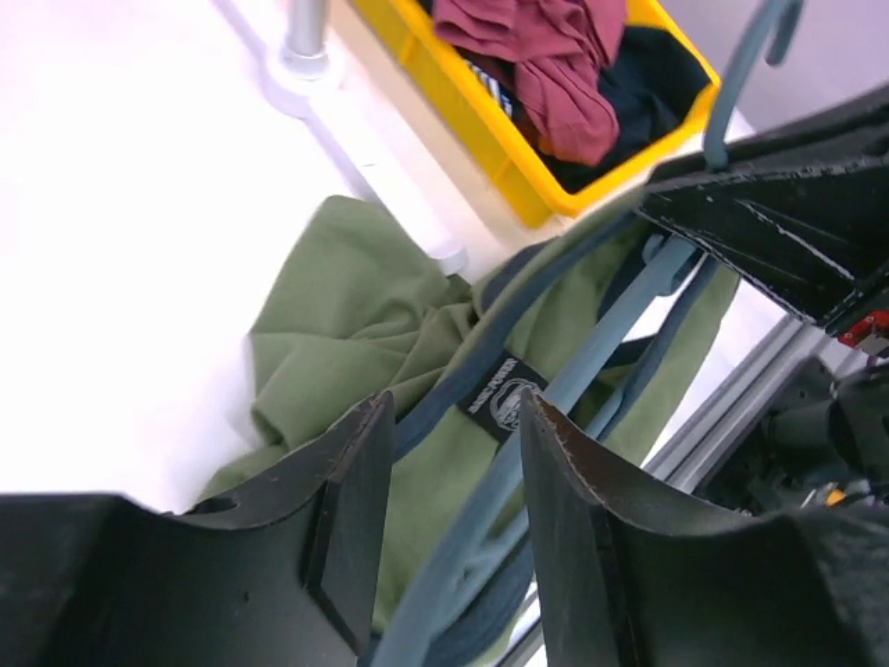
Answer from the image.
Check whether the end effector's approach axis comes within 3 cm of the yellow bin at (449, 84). No.
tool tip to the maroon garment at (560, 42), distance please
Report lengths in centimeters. 34.5 cm.
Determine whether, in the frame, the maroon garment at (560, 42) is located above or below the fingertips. Above.
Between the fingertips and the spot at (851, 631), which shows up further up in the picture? The fingertips.
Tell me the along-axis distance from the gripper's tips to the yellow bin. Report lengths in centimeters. 32.7 cm.
